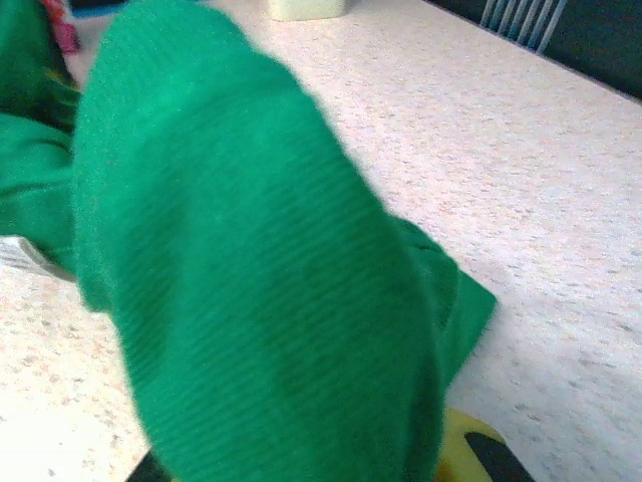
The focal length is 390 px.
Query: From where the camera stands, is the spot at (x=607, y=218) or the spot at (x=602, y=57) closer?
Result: The spot at (x=607, y=218).
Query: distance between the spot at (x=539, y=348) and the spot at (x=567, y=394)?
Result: Approximately 0.028 metres.
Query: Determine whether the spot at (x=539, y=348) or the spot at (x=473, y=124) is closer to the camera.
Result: The spot at (x=539, y=348).
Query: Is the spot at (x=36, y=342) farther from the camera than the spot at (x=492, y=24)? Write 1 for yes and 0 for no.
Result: 0
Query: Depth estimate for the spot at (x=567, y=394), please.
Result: Approximately 0.215 metres.
